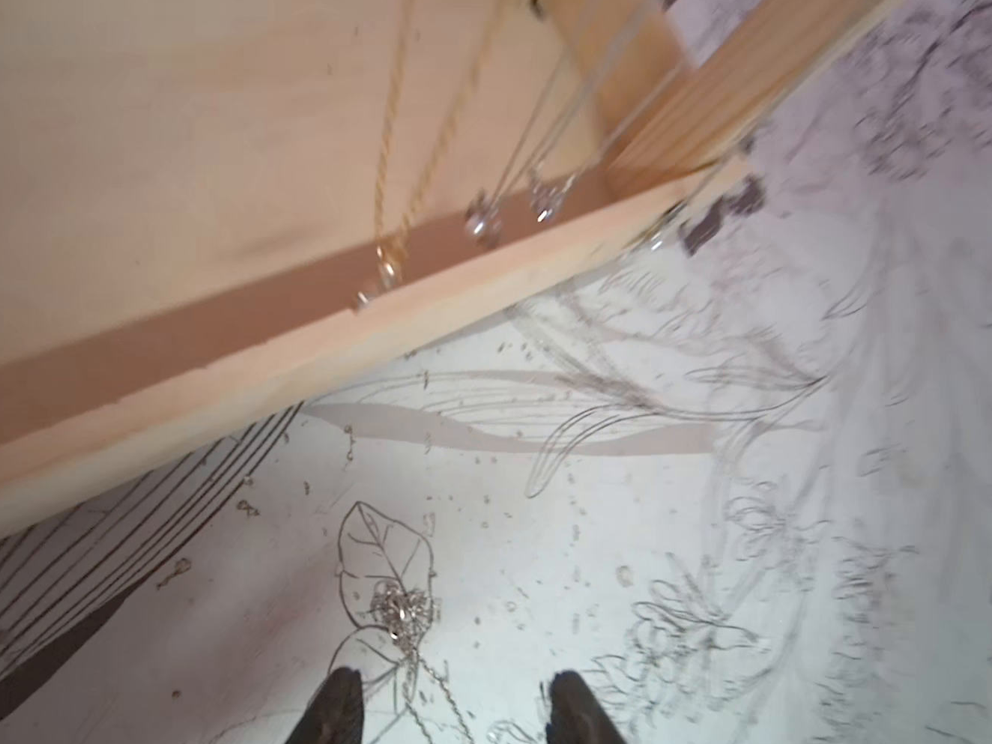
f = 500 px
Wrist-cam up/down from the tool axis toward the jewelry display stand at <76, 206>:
Up.
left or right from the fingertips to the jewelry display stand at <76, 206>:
Left.
